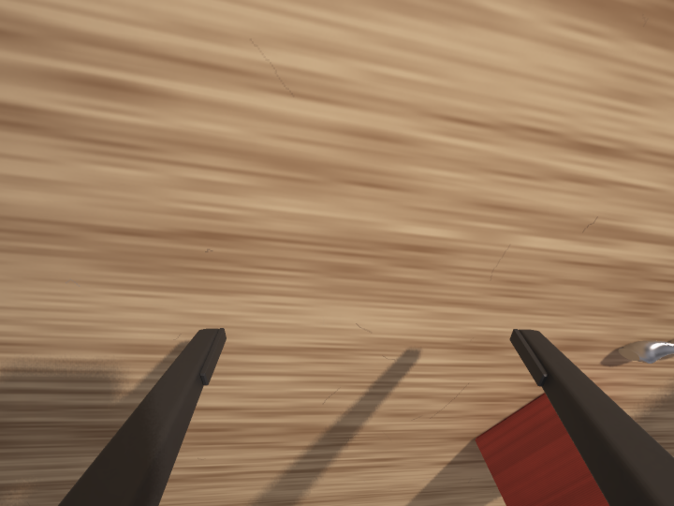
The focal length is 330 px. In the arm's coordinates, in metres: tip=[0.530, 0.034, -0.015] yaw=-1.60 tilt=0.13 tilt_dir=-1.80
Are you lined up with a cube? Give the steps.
Cube: at (537, 460)
Where the gripper would land: (355, 288)
Offset right in the image: about 0.083 m
Offset up in the image: about -0.090 m
Image right, in the arm's axes = (cos(yaw), sin(yaw)) = (cos(-1.60), sin(-1.60)) = (-0.029, -1.000)
Image up, in the arm's axes = (-sin(yaw), cos(yaw)) = (1.000, -0.029)
Move = offset right * image right + offset up * image up = 0.083 * (-0.029, -1.000) + (-0.090) * (1.000, -0.029) = (-0.092, -0.080) m
Target = tip + move = (0.530, 0.034) + (-0.092, -0.080) = (0.438, -0.046) m
Length of the move = sqrt((-0.092)^2 + (-0.080)^2) = 0.122 m
Lined up (within 0.02 m)? 0.122 >= 0.02, so no
